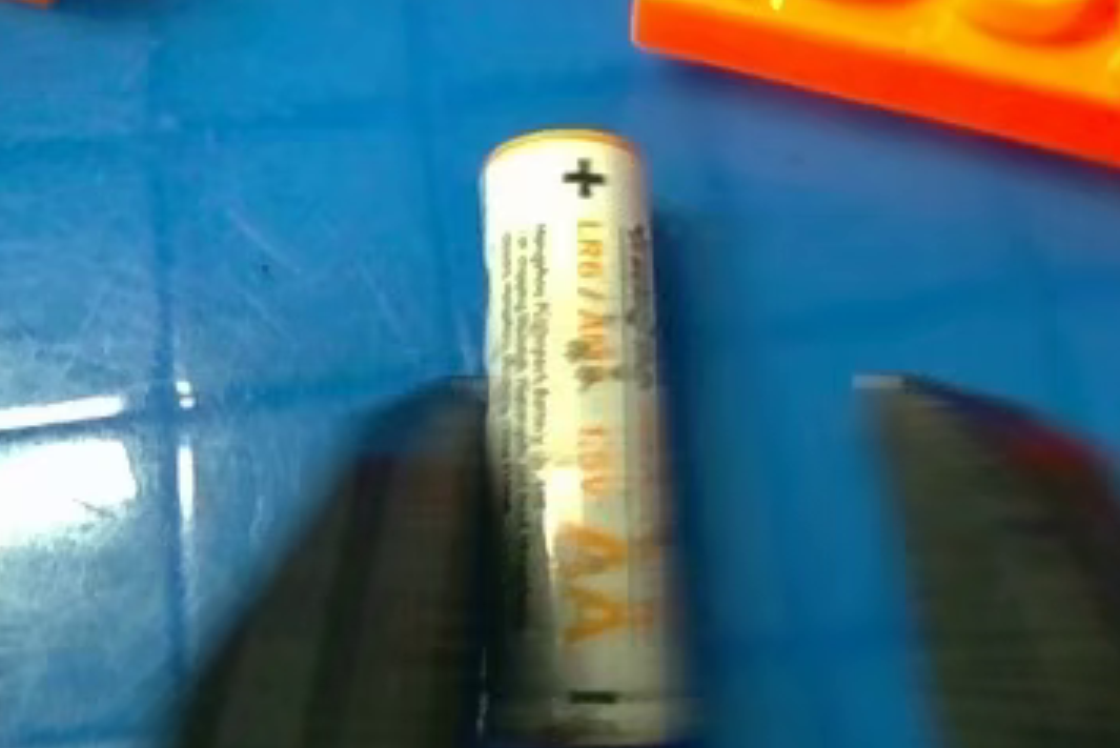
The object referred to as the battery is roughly 0.05 metres long.
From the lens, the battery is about 0.09 metres away.
